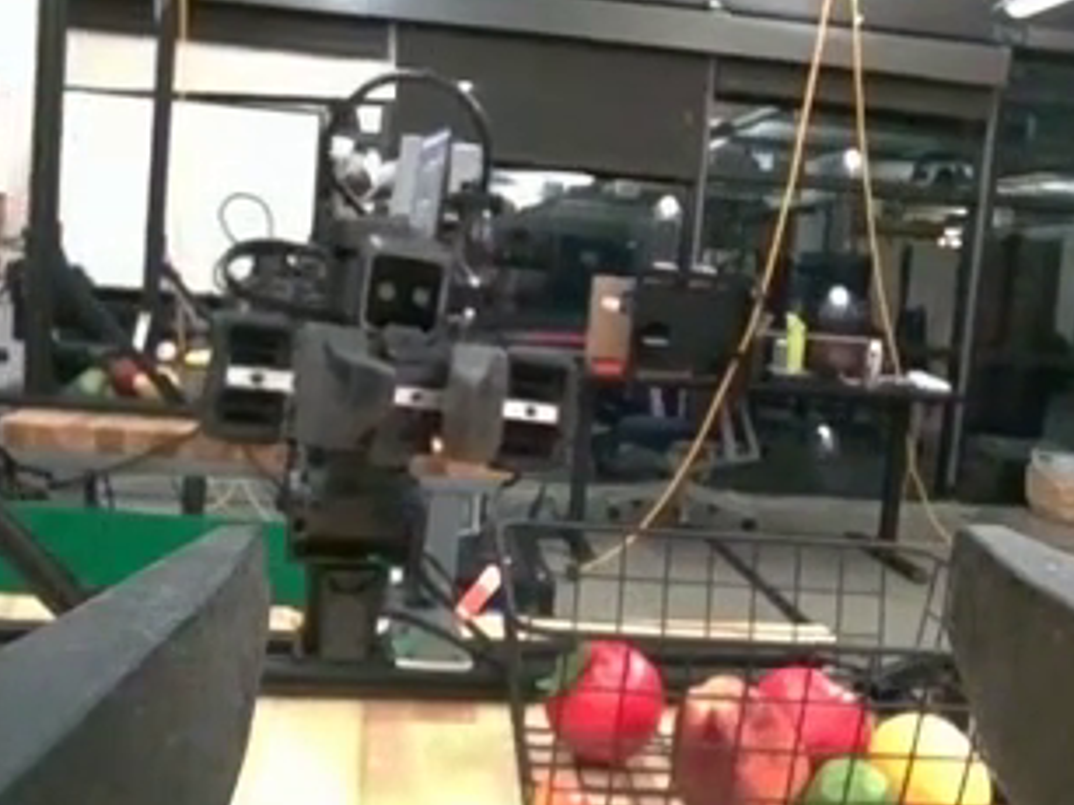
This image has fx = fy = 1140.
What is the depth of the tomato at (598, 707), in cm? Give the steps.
Physical size ≈ 6.9 cm
Edge pixels: (562, 744), (648, 658)
Apparent size = √((648 - 562)² + (744 - 658)²) = 122 px
Depth = focal length × physical size / apparent size = 1140 × 6.9 / 122 = 64.5 cm
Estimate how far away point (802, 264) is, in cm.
488.8
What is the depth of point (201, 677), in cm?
8.5
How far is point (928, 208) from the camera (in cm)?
493.9
